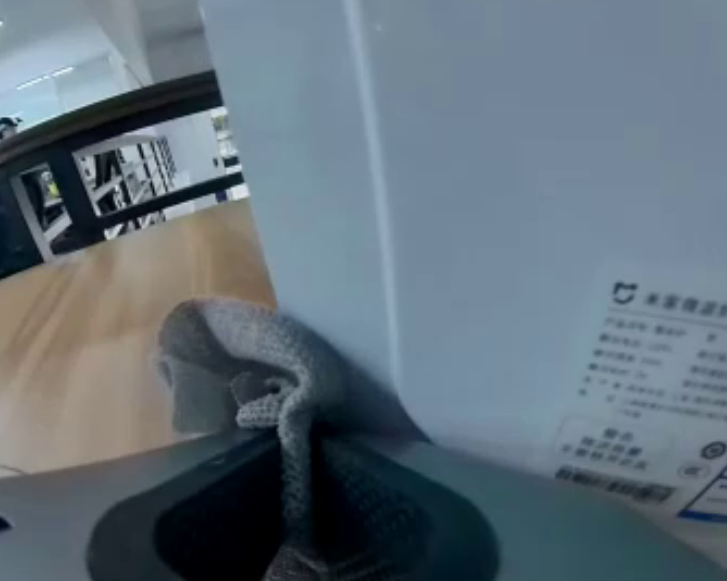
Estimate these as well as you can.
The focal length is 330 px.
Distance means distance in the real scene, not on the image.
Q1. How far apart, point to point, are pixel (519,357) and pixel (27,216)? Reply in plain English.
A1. Close to 88.3 centimetres.

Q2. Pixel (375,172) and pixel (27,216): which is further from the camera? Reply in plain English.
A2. The more distant is pixel (27,216).

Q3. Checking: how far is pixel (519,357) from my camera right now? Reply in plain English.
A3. 8.2 centimetres from the camera.

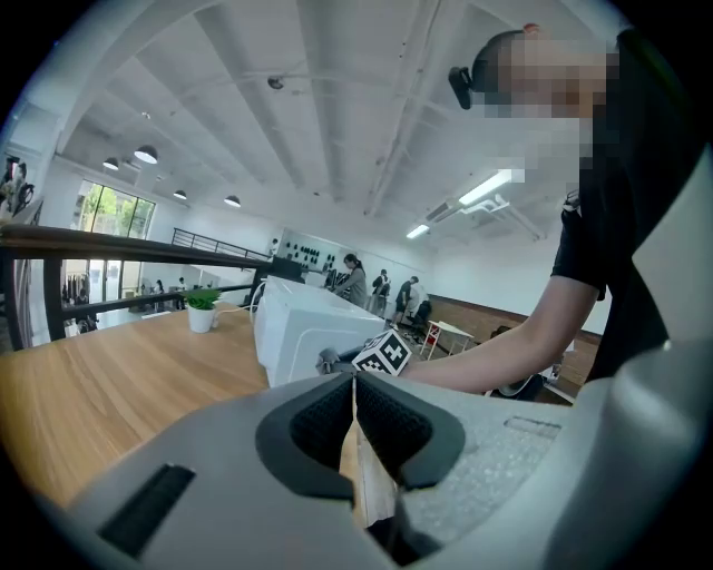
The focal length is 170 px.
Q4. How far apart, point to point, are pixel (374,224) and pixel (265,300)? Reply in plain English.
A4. Close to 554.5 centimetres.

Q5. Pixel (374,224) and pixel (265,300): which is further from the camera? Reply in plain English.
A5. The more distant is pixel (374,224).

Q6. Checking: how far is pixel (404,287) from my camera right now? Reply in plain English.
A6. 544.2 centimetres from the camera.

